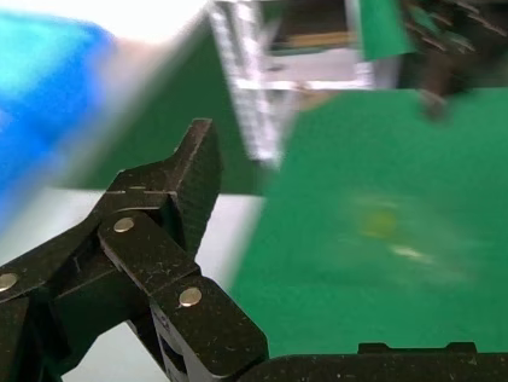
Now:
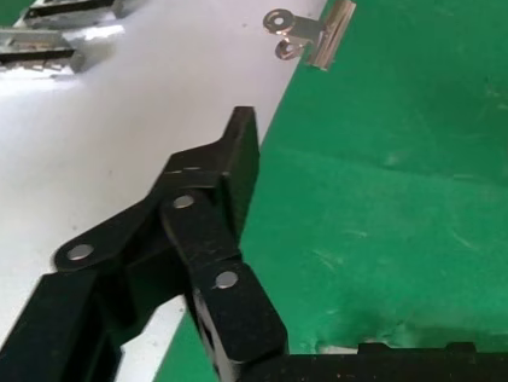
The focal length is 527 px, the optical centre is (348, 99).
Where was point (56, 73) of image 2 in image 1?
out of view
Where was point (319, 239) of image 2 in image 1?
out of view
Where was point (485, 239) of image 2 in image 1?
out of view
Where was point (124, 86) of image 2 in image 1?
out of view
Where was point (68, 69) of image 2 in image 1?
out of view
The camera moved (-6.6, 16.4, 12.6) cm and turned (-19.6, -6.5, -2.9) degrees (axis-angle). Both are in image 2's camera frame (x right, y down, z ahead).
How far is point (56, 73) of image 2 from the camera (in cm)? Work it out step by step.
Same point in image 1: out of view, so can't triangulate
Depth by eye ≈ 63.6 cm
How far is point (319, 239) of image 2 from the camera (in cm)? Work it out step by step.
Same point in image 1: out of view, so can't triangulate
Depth by eye ≈ 33.6 cm
